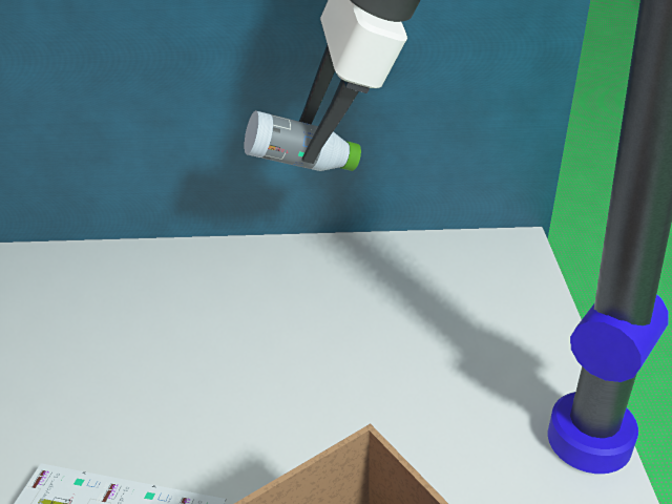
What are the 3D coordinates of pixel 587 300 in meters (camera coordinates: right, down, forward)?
(0.700, 0.136, 2.067)

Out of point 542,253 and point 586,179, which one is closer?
point 542,253

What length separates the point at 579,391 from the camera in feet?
2.25

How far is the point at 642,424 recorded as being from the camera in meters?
1.71

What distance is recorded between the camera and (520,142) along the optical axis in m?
0.95

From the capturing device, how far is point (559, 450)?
2.336 feet

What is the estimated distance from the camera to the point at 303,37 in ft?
2.85

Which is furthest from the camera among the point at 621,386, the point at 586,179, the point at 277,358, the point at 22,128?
the point at 586,179

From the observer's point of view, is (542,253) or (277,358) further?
(542,253)

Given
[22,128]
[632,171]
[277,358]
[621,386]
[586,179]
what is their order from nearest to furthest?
[632,171], [621,386], [277,358], [22,128], [586,179]

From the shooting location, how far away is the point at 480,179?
0.99m

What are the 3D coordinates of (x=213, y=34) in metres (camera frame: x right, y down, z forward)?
(-0.142, -0.254, 0.864)

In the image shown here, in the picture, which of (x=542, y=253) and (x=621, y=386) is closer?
(x=621, y=386)

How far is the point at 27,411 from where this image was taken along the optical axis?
0.78 meters

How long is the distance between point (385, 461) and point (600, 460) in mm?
263

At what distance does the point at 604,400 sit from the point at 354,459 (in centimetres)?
25.8

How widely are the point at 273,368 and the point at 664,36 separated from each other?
521 millimetres

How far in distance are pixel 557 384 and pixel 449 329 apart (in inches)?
5.42

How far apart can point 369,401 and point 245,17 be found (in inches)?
17.91

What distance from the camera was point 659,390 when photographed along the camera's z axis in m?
1.80

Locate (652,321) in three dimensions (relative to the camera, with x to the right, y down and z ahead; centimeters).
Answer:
(26.6, 5.9, 62.4)

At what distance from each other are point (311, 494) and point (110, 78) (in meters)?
0.58

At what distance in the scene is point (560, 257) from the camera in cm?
222.9
